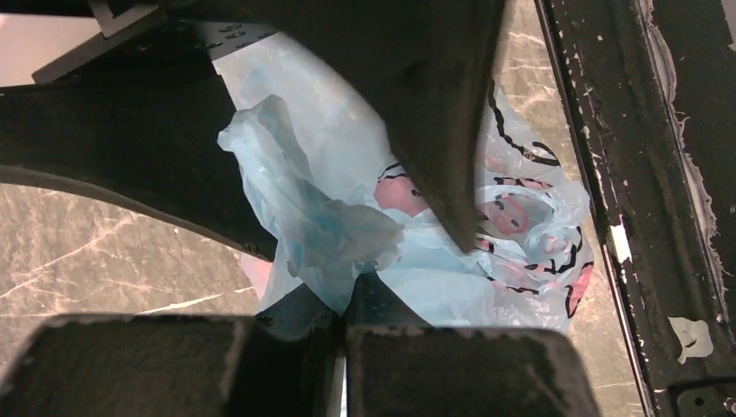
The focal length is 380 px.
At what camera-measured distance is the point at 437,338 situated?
0.108ft

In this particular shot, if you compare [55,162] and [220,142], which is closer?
[55,162]

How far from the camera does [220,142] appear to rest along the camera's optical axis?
0.442ft

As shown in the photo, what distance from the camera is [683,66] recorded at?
287mm

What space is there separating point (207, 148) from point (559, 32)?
302 millimetres

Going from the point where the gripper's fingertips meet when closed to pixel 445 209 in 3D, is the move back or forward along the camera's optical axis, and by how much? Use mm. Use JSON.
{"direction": "back", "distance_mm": 57}

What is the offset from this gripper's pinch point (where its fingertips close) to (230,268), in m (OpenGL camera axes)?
(-0.121, -0.036, -0.198)

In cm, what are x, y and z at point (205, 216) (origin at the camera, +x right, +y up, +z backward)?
(-5.4, -0.2, -12.5)

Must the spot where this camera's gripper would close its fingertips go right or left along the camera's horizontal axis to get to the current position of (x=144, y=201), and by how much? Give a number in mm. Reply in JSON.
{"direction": "left", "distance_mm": 58}

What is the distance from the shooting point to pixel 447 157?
0.255ft

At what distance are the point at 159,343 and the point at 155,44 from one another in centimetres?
9.2

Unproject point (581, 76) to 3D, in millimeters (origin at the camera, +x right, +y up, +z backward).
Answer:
(174, 109, -301)

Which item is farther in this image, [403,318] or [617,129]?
[617,129]

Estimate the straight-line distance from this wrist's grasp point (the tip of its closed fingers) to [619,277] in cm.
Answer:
25.9

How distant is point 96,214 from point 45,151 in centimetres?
33.8

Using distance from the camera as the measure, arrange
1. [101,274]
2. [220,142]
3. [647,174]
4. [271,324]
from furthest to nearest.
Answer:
[101,274] > [647,174] > [220,142] > [271,324]

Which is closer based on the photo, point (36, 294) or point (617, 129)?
point (617, 129)

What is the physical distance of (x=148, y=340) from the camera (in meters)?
0.03

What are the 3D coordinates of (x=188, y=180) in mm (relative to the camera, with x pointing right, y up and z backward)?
(-58, 10, -122)

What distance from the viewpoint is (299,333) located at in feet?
0.22

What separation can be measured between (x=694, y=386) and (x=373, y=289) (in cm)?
33.6

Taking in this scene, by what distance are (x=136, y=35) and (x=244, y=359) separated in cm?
8.7

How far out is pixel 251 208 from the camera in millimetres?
143

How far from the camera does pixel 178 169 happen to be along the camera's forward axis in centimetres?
11.9

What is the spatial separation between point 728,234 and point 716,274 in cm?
3.2

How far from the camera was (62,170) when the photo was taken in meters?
0.09

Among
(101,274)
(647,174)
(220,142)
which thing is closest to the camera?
(220,142)
